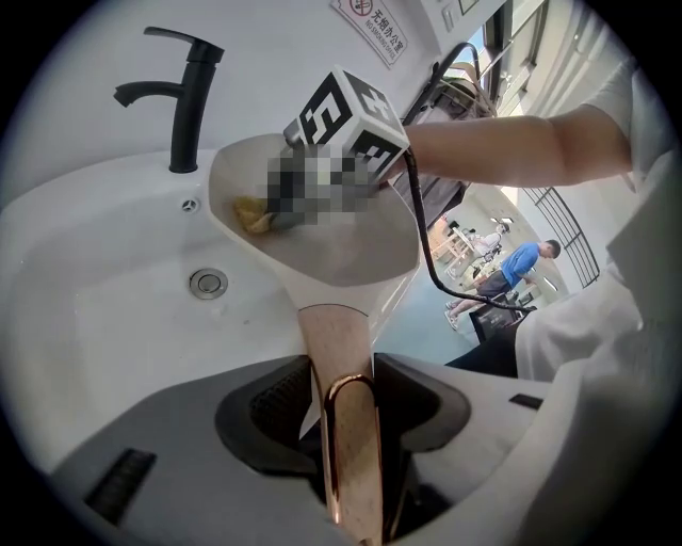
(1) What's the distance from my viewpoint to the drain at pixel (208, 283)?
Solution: 207 millimeters
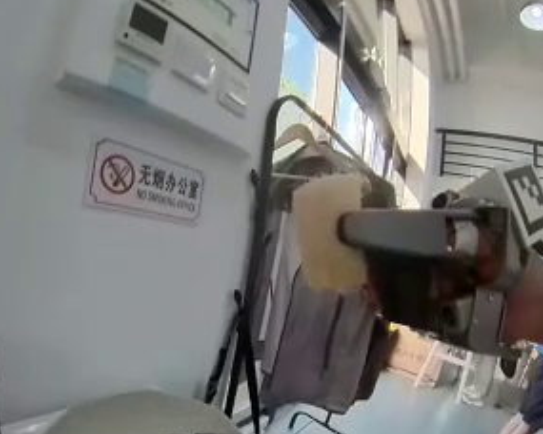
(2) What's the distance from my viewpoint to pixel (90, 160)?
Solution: 405 millimeters
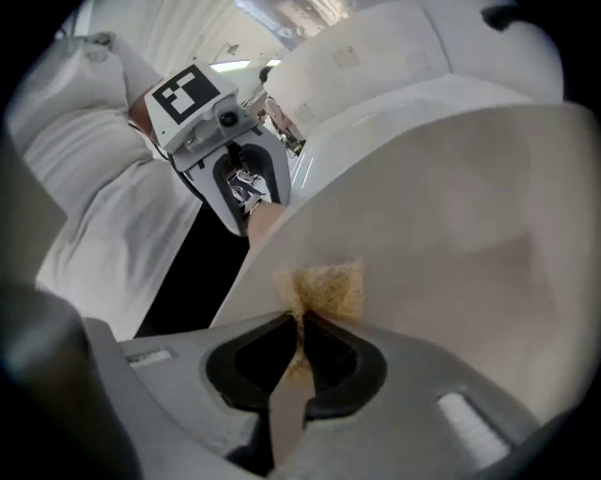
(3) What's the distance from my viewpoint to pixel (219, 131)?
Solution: 113 millimeters
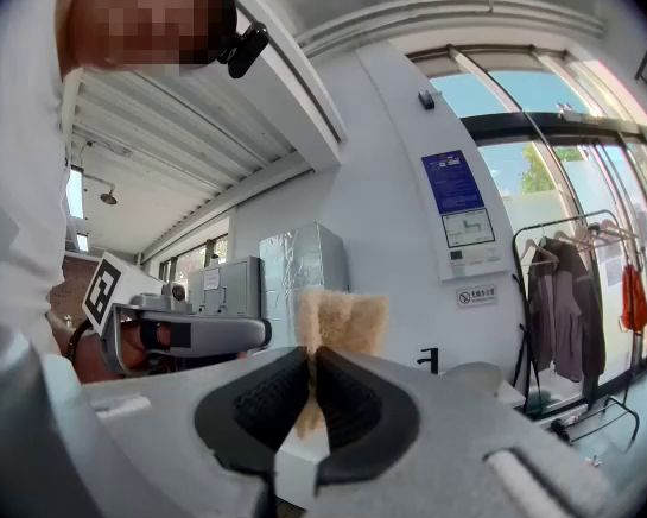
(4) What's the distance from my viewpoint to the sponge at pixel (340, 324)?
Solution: 109 millimeters
